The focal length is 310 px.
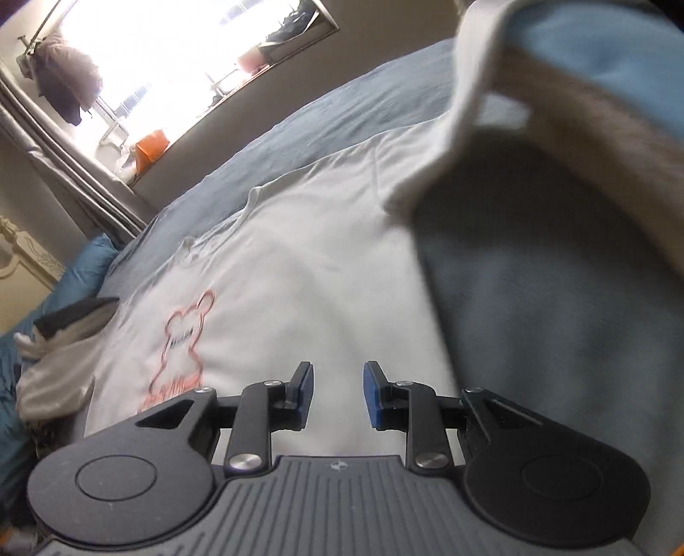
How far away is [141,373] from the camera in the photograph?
35.5 centimetres

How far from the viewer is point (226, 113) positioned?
1275 mm

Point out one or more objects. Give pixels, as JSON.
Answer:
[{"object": "bright window", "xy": [171, 55]}]

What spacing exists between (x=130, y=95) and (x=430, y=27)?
1992mm

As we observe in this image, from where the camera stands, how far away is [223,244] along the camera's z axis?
42.7 cm

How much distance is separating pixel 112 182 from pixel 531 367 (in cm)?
192.5

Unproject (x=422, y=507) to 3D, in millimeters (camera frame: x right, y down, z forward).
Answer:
(14, 37, 45)

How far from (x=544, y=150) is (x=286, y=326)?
0.870ft

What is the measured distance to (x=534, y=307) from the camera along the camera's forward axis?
0.507 feet

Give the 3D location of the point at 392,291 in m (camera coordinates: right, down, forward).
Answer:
(0.035, -0.002, 0.209)

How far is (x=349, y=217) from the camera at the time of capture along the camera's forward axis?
11.33 inches

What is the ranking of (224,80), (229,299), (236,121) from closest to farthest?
(229,299) → (236,121) → (224,80)

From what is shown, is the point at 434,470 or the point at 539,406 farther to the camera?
the point at 539,406

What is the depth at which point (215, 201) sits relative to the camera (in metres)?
0.60

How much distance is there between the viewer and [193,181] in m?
1.49

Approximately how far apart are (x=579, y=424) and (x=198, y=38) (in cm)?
237.5

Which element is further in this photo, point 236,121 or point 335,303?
point 236,121

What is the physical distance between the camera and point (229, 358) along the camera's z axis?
267 millimetres
